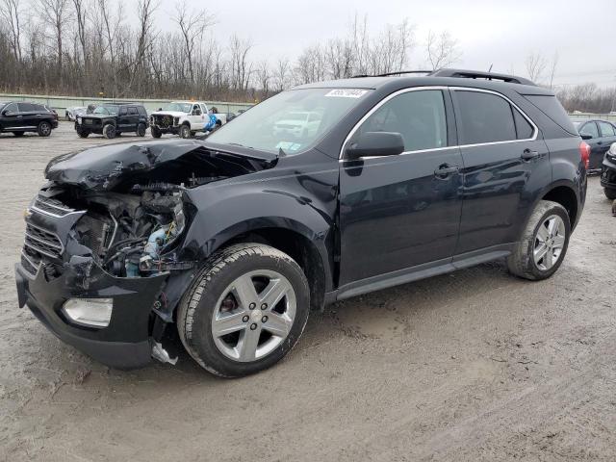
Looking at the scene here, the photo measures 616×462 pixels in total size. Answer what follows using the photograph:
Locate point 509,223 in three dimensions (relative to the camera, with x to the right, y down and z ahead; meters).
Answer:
(1.82, -0.07, 4.44)

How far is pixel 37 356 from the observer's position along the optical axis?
3.28 metres

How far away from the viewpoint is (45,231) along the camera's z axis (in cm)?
287

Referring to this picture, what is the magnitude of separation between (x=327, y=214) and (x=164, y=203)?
1.05 m

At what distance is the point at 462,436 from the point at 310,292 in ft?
4.42

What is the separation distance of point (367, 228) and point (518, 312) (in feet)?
5.69

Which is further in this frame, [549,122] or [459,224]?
[549,122]

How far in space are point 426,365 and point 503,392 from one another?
508 millimetres

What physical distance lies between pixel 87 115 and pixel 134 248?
2446 cm

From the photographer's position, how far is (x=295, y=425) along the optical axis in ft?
8.79

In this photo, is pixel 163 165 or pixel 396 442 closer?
pixel 396 442

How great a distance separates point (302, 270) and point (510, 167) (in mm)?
2219

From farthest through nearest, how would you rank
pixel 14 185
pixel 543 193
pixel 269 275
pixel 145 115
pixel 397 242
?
pixel 145 115 > pixel 14 185 > pixel 543 193 > pixel 397 242 > pixel 269 275

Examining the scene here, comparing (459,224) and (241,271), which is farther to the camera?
(459,224)

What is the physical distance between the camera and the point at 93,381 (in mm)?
3039

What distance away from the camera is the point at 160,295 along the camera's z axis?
2.76 m

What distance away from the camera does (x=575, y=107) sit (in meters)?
79.7

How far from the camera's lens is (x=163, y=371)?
3184 millimetres

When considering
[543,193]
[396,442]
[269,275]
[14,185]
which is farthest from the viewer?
[14,185]

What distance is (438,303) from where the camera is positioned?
14.3 feet

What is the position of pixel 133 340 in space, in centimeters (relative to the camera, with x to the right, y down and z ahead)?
(-97, 61, 274)

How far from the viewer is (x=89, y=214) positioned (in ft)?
10.5

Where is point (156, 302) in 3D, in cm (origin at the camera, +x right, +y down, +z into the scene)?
(-85, 40, 277)
